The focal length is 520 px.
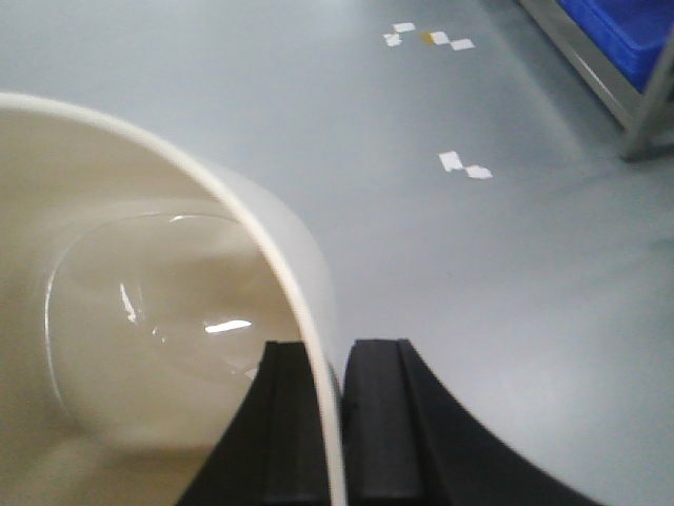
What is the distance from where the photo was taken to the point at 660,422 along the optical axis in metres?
0.988

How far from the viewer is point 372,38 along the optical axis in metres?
1.865

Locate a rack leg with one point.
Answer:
[645, 116]

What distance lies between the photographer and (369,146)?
1.526 m

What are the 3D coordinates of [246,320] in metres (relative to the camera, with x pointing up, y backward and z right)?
(-0.030, -0.183, -0.031)

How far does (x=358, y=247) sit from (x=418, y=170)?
0.305m

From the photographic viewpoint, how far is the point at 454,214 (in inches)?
52.68

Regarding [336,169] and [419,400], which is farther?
[336,169]

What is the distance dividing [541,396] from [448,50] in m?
1.195

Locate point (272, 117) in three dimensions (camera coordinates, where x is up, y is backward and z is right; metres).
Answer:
(0.375, -1.651, -0.203)

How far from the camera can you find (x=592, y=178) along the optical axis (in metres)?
1.352

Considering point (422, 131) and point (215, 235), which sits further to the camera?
point (422, 131)

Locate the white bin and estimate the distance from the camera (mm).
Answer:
[137, 315], 183 mm

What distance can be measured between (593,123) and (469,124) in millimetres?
335

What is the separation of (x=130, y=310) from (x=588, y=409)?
3.476 feet

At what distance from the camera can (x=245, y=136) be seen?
1608mm

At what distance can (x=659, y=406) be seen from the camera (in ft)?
3.294

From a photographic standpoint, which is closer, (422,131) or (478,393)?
(478,393)

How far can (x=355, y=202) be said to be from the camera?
1.401 metres
